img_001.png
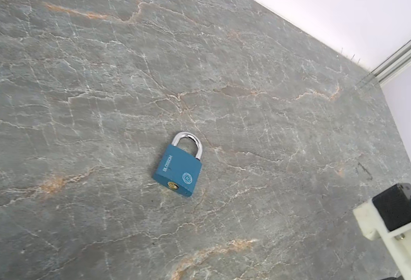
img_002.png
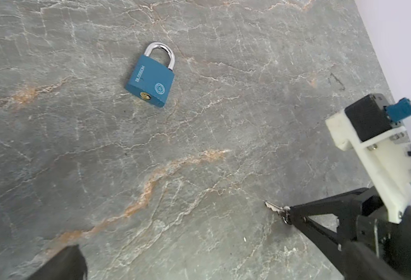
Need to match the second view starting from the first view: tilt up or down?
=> Down
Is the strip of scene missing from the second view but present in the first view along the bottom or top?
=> Top
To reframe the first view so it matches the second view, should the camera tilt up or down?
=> Down
